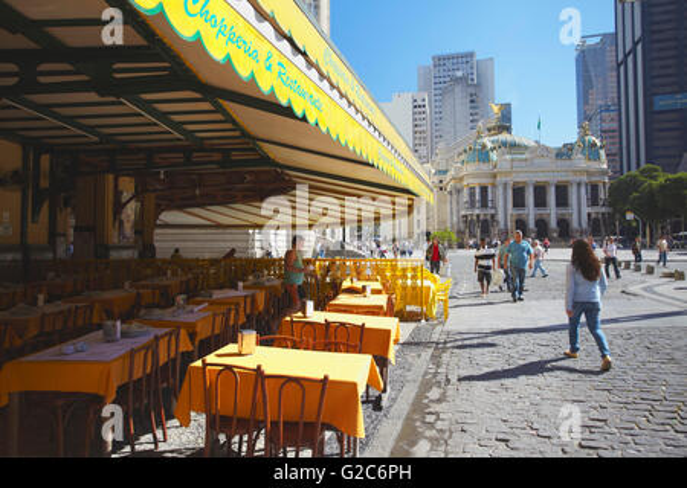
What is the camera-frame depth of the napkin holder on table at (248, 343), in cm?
352.9
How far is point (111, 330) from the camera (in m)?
3.969
